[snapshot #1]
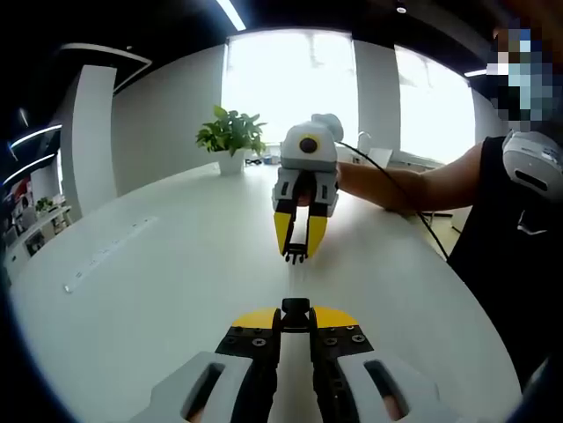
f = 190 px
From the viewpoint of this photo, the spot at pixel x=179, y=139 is 213 cm away.
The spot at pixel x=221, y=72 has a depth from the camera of 177 cm.
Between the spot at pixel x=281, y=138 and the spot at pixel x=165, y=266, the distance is 230 cm.
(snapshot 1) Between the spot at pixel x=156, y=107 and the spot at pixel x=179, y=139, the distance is 77 cm.
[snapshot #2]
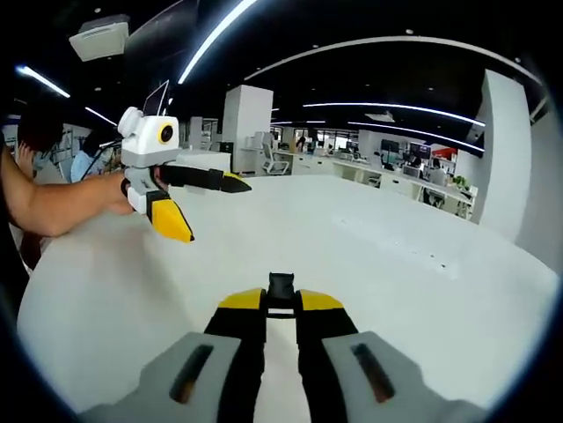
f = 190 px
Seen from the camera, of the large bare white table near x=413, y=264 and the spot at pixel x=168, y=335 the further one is the large bare white table near x=413, y=264.
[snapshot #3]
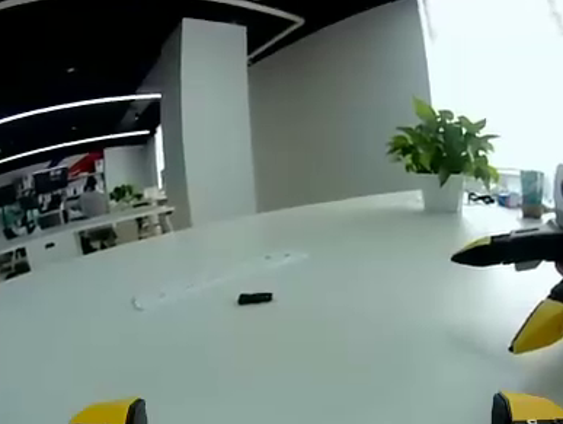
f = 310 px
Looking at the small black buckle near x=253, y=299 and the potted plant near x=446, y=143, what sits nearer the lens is the small black buckle.
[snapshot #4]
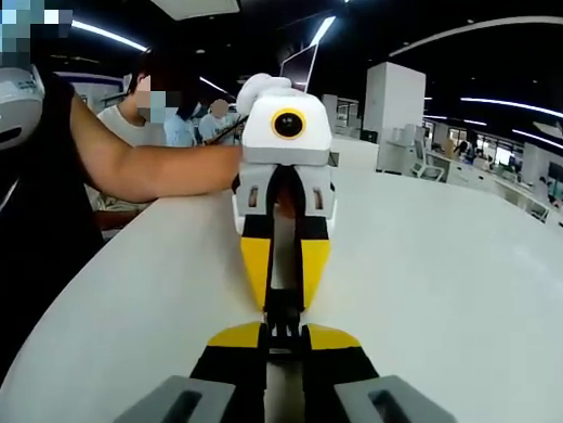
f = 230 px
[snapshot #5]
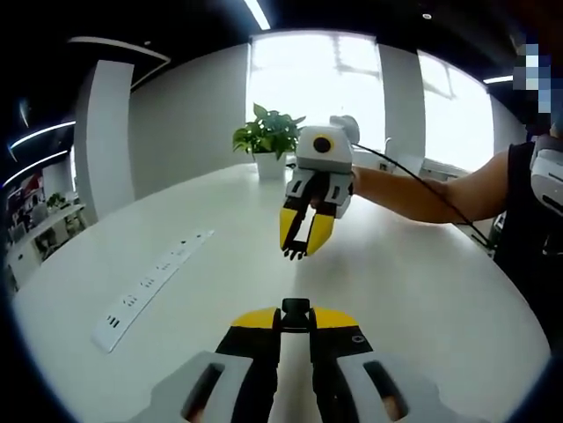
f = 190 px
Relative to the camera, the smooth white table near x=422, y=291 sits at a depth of 18 cm.
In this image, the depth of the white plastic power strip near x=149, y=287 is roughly 19 cm.
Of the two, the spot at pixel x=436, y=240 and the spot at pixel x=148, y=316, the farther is the spot at pixel x=436, y=240.
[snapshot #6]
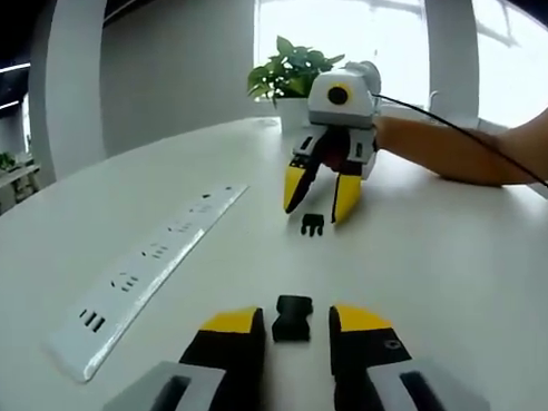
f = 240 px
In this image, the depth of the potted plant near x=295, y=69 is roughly 74 cm.
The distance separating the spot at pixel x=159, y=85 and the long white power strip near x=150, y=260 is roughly 283 cm.
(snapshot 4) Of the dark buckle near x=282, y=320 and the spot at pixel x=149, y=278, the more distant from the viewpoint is the spot at pixel x=149, y=278.
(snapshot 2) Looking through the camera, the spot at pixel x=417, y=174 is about 281 cm away.
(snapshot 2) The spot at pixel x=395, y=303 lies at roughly 16 cm from the camera.
